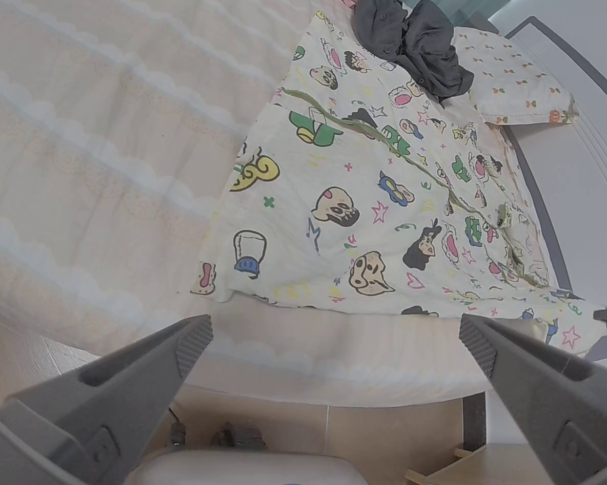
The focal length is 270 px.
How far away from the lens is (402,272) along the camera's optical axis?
9.76 inches

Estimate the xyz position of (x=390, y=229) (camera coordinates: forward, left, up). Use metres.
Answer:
(0.248, -0.083, 0.011)

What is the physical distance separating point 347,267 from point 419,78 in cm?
45.7

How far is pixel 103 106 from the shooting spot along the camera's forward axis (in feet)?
0.491

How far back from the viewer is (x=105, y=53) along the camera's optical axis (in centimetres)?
15.5

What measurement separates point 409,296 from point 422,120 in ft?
0.977

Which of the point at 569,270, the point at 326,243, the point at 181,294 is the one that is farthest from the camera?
the point at 569,270

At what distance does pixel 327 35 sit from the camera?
31.3cm

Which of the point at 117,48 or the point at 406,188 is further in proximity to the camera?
the point at 406,188

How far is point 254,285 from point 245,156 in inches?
3.63

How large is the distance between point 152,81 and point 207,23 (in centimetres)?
11.8

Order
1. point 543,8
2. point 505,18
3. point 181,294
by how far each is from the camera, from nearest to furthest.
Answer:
point 181,294, point 543,8, point 505,18

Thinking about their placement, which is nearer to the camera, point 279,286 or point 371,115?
point 279,286

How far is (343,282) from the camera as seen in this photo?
21.5 cm

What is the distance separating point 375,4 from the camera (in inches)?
14.89

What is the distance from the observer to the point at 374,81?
1.097ft

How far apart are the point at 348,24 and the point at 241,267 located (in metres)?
0.509

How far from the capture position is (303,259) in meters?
0.202

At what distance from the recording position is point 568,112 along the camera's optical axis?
1.818 feet

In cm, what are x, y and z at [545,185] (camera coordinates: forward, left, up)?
(65.1, -79.7, 15.3)

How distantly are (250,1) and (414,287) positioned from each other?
0.418 metres

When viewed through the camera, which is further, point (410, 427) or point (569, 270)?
point (410, 427)

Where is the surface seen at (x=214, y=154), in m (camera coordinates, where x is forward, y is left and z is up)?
(0.188, 0.068, 0.063)
